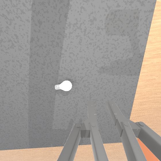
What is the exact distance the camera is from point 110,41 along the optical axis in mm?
194

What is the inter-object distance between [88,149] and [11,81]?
94.85 inches

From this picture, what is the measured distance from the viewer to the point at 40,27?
0.595 ft

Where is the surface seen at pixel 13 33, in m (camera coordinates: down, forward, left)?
(-0.106, 0.186, 0.152)

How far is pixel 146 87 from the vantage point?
1183 mm

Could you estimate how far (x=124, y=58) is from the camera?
212 mm

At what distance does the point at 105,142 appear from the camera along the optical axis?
1.272 ft

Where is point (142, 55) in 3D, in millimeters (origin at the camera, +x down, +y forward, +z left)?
(-64, 208, -156)

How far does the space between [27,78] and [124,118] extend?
25.3cm

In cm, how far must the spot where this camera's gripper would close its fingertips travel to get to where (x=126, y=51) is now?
15.9

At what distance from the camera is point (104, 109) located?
292mm

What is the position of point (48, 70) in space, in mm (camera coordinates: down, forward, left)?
(-28, 226, 89)

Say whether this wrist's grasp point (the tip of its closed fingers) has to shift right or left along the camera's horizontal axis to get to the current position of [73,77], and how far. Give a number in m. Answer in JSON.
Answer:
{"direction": "left", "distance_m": 0.048}

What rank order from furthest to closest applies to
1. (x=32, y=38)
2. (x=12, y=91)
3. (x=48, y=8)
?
(x=12, y=91), (x=32, y=38), (x=48, y=8)

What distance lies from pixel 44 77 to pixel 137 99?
1476mm

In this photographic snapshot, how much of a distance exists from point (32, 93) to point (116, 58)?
0.269 meters

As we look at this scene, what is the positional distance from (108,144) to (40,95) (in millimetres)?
2265

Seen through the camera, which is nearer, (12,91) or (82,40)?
(82,40)

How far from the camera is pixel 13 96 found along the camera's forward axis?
0.874 ft

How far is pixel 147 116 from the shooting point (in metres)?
1.452

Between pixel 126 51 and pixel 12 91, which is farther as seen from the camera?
pixel 12 91

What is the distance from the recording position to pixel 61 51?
204 mm

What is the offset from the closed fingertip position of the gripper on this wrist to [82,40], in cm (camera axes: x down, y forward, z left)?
(-12.8, 7.2, 2.6)

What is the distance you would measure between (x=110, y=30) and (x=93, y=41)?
4.3cm

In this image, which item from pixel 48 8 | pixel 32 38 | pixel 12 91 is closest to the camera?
pixel 48 8
